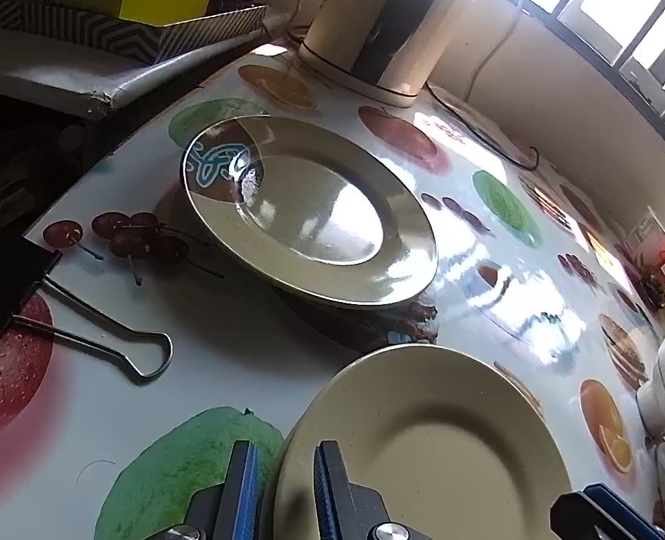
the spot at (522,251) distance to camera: 342 mm
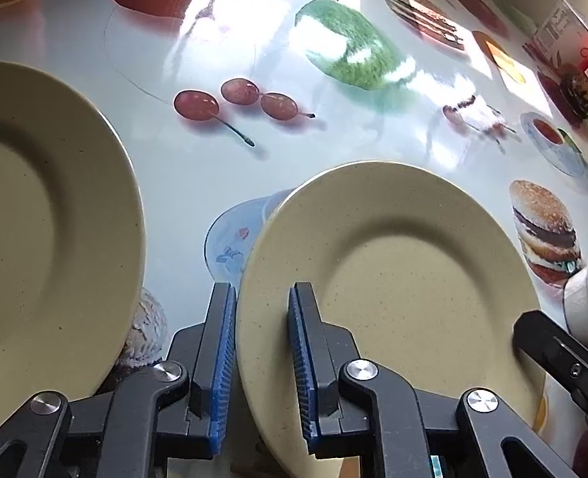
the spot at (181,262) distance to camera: 140 mm
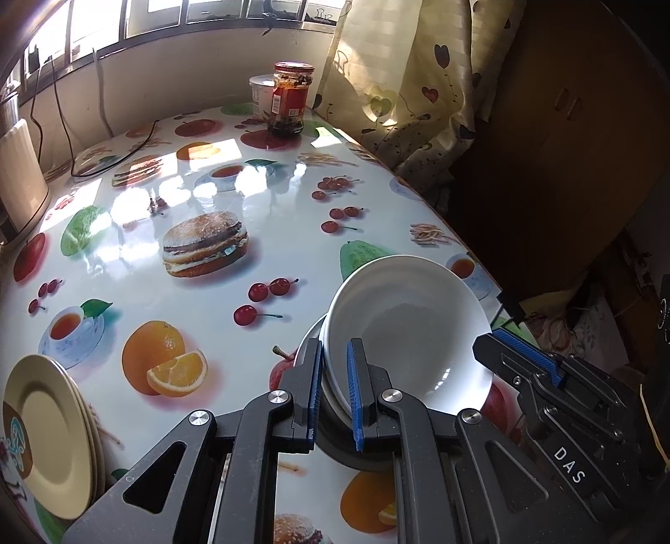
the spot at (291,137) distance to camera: 400 mm
